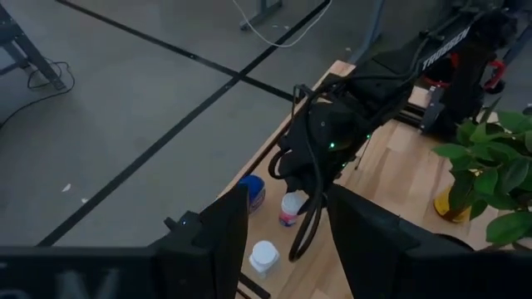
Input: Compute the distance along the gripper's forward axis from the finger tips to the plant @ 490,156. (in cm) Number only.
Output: 15.5
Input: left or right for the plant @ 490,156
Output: right
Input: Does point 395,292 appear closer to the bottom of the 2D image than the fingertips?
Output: yes
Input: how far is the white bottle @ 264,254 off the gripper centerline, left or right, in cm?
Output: 1.6 to the left
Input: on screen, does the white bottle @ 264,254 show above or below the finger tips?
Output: below
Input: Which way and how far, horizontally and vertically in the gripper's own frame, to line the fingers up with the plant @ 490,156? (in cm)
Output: 21.4 to the right / 4.1 down
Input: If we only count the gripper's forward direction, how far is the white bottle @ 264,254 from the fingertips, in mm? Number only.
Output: 262
